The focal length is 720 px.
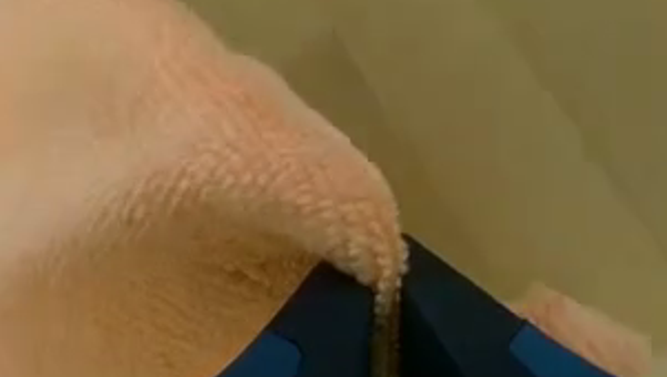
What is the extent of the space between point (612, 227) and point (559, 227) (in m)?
0.015

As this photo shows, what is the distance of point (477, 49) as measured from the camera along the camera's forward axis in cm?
21.2

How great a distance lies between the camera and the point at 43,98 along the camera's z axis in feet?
0.405

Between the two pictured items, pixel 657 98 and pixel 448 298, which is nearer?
pixel 448 298

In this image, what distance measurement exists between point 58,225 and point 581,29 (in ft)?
0.513

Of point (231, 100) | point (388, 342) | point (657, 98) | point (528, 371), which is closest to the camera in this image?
point (528, 371)

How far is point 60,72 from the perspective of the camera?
0.121 meters

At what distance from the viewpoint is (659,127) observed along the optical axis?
0.209 meters

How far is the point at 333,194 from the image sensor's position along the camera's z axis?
102 mm

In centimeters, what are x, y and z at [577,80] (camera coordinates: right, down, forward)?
(7.1, -3.1, 21.0)

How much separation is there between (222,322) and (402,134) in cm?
11.1

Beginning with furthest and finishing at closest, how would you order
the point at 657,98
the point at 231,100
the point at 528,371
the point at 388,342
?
the point at 657,98 > the point at 231,100 > the point at 388,342 > the point at 528,371

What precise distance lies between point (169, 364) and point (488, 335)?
6.9cm

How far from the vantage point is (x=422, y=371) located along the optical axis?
0.080 metres

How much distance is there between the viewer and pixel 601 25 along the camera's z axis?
20.8 cm

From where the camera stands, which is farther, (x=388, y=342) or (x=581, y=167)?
(x=581, y=167)

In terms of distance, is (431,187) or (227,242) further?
(431,187)

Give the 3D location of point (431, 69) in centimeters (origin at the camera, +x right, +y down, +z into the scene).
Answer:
(2.9, -3.6, 21.4)

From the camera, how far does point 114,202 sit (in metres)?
0.116

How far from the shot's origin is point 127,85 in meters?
0.116

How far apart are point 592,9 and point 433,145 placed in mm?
60

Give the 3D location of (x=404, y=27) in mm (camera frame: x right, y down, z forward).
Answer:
(21, -48, 214)
